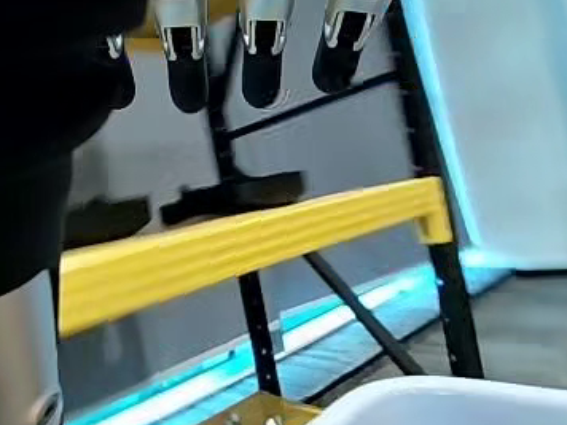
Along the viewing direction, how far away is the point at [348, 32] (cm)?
16.8 cm, roughly.
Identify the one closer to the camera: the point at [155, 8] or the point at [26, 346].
The point at [26, 346] is nearer.
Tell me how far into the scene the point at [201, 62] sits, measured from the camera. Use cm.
About 18.1 cm from the camera.
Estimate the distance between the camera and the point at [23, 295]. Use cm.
Depth: 6.6 cm.
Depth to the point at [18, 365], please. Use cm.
7.0 cm from the camera.
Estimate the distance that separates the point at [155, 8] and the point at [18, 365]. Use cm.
Somewhere around 11.7 cm.
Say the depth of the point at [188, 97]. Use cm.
I'd estimate 20.1 cm.
